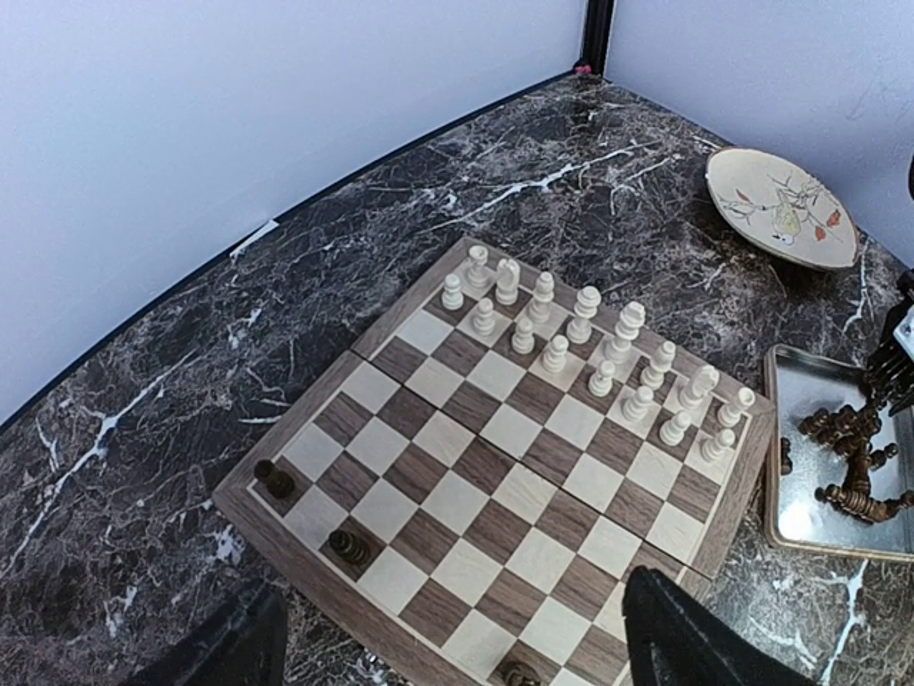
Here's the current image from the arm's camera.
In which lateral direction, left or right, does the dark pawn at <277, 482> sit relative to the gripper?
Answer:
left
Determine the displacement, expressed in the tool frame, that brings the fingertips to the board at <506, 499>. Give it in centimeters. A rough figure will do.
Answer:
3 centimeters right / 11 centimeters down / 16 centimeters forward
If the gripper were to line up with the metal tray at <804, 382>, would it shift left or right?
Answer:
right
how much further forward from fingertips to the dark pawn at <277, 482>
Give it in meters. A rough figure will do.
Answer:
0.16 meters
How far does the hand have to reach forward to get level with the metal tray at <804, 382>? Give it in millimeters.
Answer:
234 millimeters
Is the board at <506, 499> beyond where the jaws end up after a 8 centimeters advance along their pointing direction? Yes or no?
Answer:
yes
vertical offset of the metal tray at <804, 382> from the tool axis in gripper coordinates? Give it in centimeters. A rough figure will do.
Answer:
8 centimeters down
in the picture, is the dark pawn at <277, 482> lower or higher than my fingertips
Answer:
higher
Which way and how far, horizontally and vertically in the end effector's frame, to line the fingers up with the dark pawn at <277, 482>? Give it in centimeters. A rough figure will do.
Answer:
11 centimeters left / 10 centimeters down
